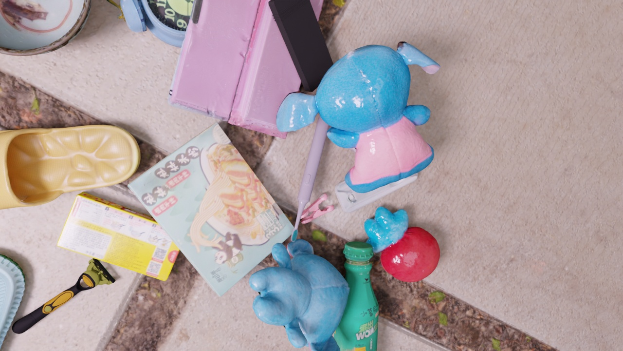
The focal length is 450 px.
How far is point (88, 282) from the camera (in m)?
0.601
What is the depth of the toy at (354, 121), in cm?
58.9
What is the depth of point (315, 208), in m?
0.666
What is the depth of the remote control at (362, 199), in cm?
69.3
